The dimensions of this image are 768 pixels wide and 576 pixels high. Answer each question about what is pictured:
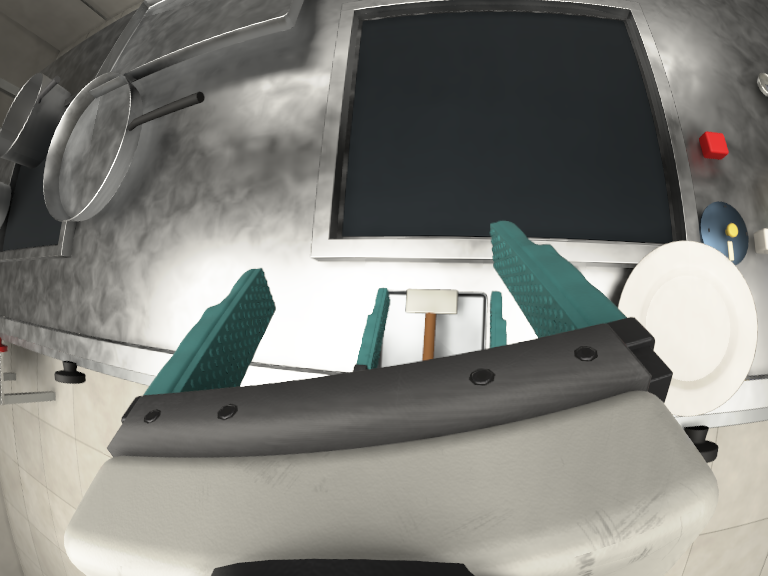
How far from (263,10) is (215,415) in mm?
933

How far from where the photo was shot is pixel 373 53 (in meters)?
0.651

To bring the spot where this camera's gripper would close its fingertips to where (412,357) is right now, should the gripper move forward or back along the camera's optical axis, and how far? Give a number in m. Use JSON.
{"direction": "forward", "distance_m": 0.388}

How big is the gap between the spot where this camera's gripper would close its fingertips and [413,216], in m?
0.424

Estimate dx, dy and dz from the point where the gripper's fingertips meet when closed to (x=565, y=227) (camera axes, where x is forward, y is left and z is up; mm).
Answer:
(354, -277, 81)

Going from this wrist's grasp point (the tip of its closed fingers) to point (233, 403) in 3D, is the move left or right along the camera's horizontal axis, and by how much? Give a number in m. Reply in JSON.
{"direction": "left", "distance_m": 0.028}

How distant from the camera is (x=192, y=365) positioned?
0.369 ft

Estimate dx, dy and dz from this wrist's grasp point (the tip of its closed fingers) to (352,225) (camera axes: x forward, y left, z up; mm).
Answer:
(430, 48, 90)

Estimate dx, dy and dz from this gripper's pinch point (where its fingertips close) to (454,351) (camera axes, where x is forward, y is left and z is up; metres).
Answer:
(0.376, -0.107, -0.103)

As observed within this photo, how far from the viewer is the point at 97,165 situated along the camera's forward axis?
0.755 meters

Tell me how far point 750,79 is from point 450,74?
0.676 meters

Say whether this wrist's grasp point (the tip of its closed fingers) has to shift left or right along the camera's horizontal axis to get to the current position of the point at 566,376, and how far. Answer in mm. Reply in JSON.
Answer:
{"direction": "right", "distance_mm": 35}

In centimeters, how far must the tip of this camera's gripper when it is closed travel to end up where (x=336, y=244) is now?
41.3

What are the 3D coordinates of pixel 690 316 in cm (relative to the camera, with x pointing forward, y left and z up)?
(45.2, -45.5, -4.2)

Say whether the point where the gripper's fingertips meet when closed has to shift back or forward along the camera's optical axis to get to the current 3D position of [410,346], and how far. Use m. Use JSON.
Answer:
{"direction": "forward", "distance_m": 0.391}

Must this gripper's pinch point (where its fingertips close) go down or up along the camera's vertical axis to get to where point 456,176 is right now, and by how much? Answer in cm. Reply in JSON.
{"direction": "up", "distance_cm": 16.5}

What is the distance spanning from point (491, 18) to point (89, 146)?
1009mm

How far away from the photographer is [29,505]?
206.4 centimetres

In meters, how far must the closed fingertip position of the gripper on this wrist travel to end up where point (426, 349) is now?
0.359

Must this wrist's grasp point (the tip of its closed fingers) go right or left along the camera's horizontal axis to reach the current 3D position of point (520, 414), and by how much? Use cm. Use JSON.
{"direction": "right", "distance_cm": 2.5}
